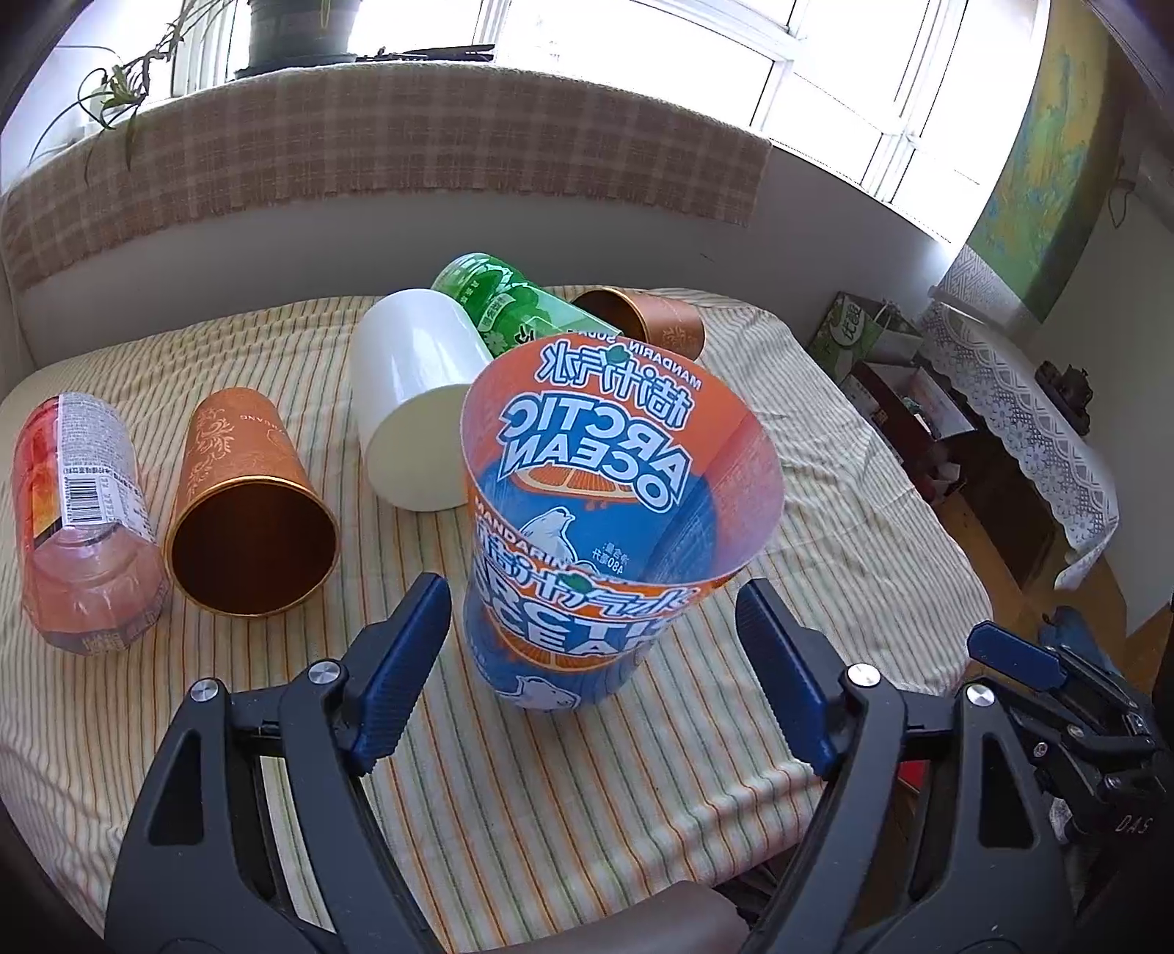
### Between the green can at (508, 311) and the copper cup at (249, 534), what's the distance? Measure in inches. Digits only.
6.8

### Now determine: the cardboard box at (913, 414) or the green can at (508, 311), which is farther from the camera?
cardboard box

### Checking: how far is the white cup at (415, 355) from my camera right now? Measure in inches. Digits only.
6.6

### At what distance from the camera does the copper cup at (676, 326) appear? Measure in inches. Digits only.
10.5

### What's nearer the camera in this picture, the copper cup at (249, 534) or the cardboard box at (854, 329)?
copper cup

